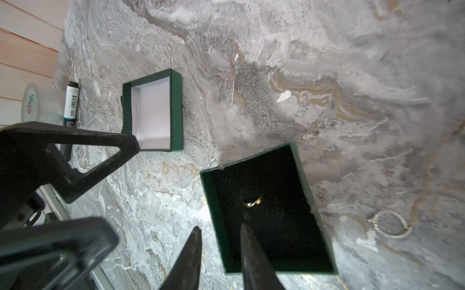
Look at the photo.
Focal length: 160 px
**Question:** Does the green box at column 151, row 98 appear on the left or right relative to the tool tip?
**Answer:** I'm going with left.

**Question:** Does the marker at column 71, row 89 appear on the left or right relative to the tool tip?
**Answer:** I'm going with left.

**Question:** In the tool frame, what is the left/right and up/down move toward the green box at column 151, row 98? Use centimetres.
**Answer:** Move 9.9 cm left and 4.1 cm up.

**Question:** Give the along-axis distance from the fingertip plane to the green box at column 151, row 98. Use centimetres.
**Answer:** The green box at column 151, row 98 is 15.7 cm ahead.

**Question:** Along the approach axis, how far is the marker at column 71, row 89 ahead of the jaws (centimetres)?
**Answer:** The marker at column 71, row 89 is 24.3 cm ahead.

